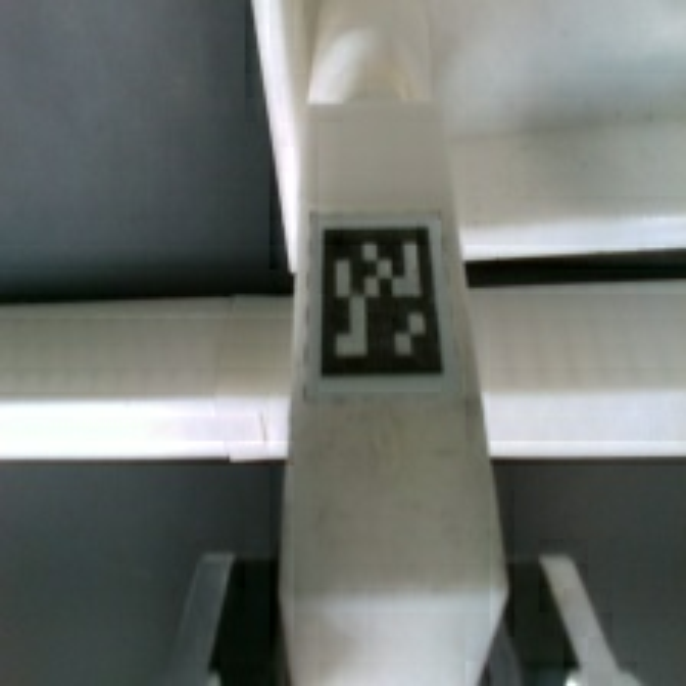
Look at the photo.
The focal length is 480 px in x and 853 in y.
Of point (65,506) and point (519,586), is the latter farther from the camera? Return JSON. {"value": false}
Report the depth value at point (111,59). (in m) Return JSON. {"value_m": 0.154}
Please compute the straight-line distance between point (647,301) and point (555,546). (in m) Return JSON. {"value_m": 0.116}
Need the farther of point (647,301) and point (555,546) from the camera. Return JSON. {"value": "point (555,546)"}
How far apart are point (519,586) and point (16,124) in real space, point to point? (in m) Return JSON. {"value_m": 0.177}
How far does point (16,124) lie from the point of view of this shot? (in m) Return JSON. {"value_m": 0.165}
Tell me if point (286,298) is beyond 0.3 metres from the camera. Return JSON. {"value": false}
